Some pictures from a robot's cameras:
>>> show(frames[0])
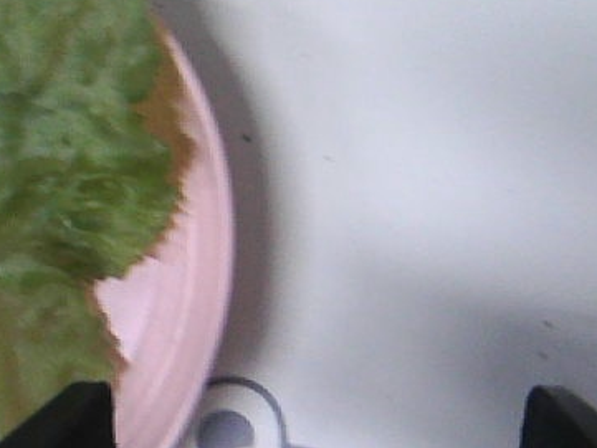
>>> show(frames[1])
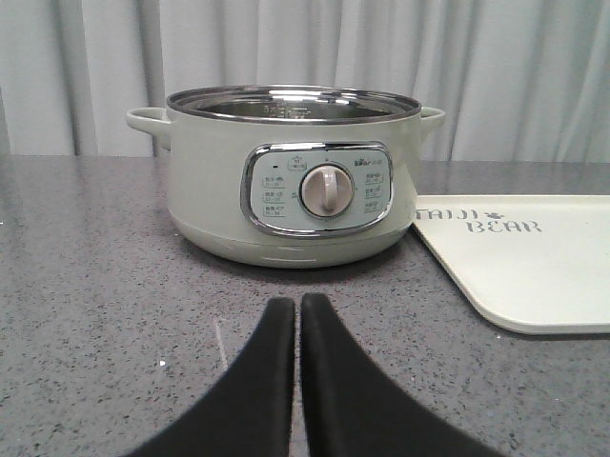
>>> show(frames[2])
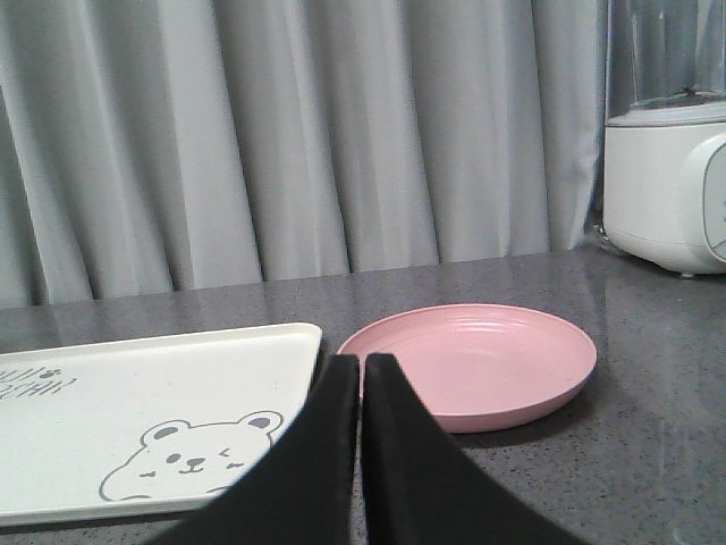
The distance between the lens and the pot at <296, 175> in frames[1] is thirty-five centimetres.
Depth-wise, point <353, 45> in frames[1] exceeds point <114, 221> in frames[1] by twenty-one centimetres.
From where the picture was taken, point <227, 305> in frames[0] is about twenty-three centimetres away.
